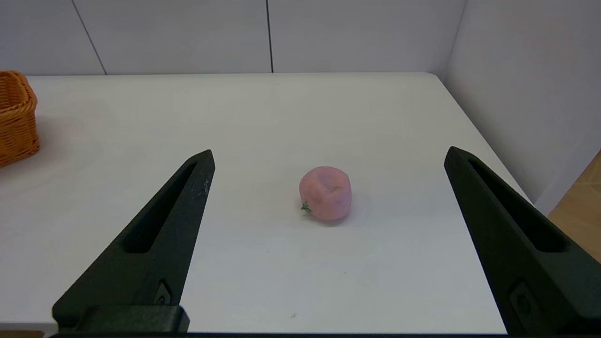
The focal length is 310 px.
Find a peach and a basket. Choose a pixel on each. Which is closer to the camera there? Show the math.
Peach: at (324, 187), depth: about 37.3 cm
Basket: at (19, 141), depth: about 49.2 cm
Compare the depths: 37.3 < 49.2
Closer to the camera: peach
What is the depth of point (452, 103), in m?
0.613
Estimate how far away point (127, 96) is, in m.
0.667
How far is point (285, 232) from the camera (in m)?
0.384
